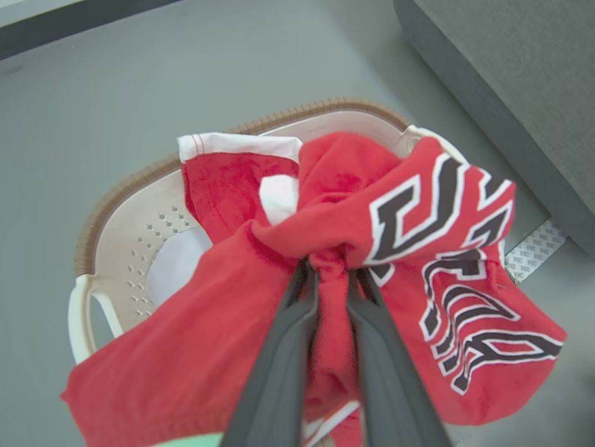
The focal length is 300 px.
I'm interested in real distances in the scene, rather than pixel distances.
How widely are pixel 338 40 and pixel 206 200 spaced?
40.9cm

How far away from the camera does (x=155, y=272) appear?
295 mm

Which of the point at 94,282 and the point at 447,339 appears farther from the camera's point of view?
the point at 94,282

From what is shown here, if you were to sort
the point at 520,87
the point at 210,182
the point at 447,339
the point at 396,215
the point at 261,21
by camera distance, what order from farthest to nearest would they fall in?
the point at 261,21 → the point at 520,87 → the point at 210,182 → the point at 447,339 → the point at 396,215

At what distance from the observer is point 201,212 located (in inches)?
10.74

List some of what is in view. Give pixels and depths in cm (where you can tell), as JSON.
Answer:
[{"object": "floor", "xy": [22, 154], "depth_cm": 41.1}, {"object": "seat", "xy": [579, 125], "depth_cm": 28.2}, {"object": "white cloth", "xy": [170, 274], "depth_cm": 30.1}, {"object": "basket", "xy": [114, 229], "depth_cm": 24.2}, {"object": "red lettered clothing", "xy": [425, 249]}]

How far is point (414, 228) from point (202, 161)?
197mm

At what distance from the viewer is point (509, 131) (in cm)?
36.7

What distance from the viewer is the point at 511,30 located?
0.30 m

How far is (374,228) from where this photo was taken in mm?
88

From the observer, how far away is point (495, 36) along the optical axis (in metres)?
0.32

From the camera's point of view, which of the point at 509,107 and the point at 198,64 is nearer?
the point at 509,107

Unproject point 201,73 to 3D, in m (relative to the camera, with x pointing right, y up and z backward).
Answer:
(-0.143, 0.224, -0.472)

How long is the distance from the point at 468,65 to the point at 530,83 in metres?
0.09

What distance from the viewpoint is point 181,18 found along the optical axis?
1.662 feet

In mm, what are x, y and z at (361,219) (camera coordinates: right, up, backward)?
(19, 1, -88)

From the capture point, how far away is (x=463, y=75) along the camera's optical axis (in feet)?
1.27

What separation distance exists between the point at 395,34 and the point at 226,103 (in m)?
0.33
